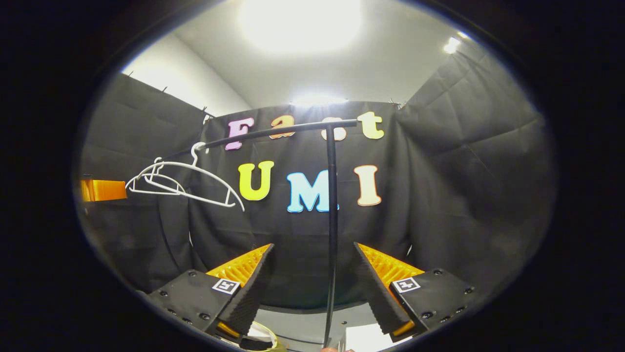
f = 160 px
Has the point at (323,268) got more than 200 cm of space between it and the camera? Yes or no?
no

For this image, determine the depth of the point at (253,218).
100.4 cm

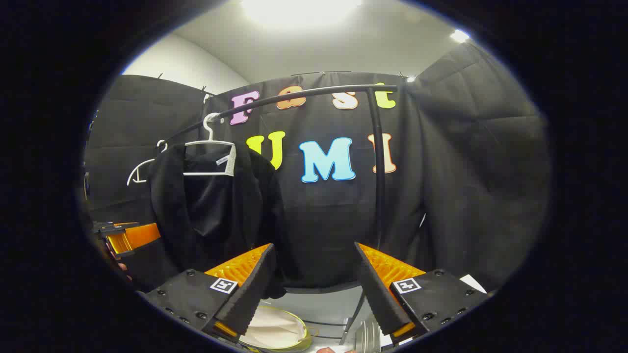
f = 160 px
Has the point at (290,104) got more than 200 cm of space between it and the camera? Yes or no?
no

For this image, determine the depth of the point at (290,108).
102.1 cm

